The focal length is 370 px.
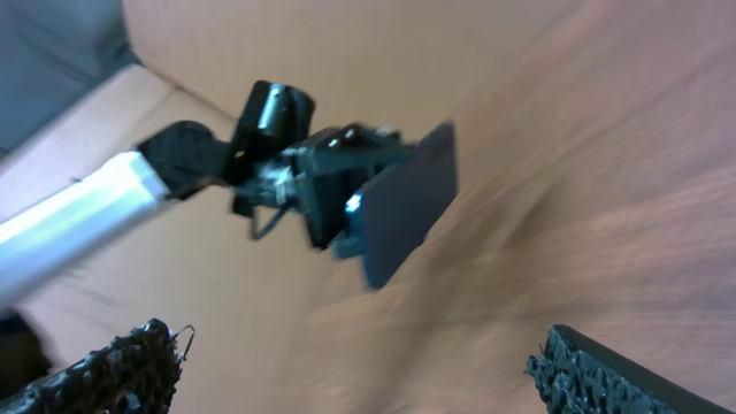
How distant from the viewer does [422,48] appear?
667mm

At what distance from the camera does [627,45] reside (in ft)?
1.189

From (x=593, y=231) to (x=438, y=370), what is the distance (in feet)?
0.661

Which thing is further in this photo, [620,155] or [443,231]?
[443,231]

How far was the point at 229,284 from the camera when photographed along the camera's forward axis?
37.22 inches

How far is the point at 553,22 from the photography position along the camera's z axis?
0.532 meters

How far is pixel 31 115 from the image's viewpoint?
2397 millimetres

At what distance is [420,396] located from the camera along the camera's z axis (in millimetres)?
383

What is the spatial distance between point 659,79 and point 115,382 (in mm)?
399

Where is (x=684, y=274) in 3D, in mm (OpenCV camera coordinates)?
(188, 40, 217)

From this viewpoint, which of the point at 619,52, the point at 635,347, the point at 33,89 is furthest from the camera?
the point at 33,89

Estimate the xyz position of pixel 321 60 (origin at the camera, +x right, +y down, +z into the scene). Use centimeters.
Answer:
(-8.9, -30.1, 77.2)

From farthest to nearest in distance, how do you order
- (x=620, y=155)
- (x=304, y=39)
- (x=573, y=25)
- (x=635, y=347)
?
(x=304, y=39), (x=573, y=25), (x=620, y=155), (x=635, y=347)

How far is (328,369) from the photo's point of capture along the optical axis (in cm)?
65.9

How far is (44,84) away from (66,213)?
2.993m

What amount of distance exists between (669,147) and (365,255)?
0.763ft

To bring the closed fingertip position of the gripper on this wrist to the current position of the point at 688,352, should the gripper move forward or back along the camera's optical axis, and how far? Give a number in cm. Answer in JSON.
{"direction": "forward", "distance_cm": 10.2}

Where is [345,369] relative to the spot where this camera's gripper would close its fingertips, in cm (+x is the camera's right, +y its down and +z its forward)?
(-3.0, 22.6, 49.6)

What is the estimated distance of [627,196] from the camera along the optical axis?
279 mm

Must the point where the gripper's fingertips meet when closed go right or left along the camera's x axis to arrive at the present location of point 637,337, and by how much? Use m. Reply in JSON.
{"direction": "right", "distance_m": 0.166}

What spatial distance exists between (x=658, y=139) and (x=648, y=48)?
0.378ft

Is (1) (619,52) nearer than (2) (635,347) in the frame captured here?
No

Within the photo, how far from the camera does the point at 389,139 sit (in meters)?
0.290

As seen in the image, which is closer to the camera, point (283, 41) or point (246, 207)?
point (246, 207)

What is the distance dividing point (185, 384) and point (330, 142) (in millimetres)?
816

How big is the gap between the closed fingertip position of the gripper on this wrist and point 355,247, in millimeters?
161

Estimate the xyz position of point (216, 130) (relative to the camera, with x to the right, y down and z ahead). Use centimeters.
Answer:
(-41.6, -21.2, 104.8)
